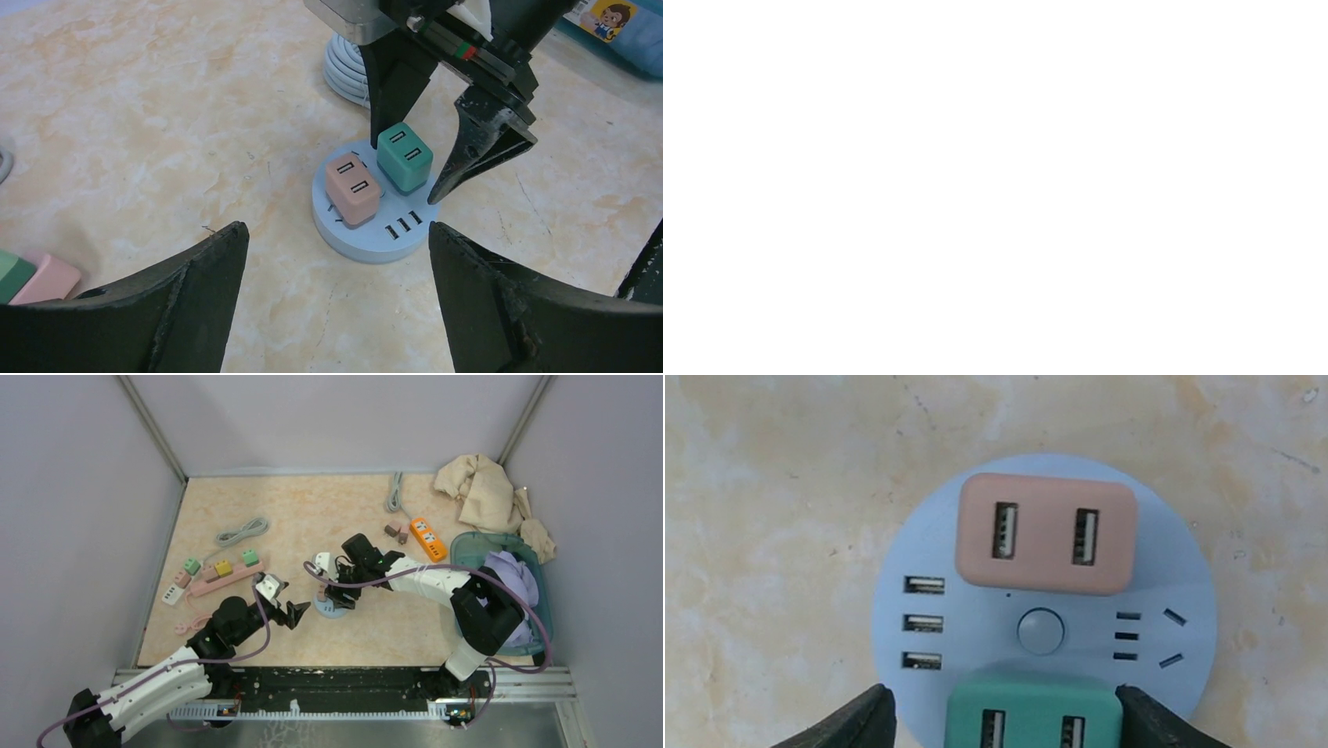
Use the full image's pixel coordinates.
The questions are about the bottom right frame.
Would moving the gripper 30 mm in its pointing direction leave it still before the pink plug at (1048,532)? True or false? false
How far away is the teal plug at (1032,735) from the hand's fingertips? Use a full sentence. The distance from the fingertips to the teal plug at (1032,735) is 1.1 in.
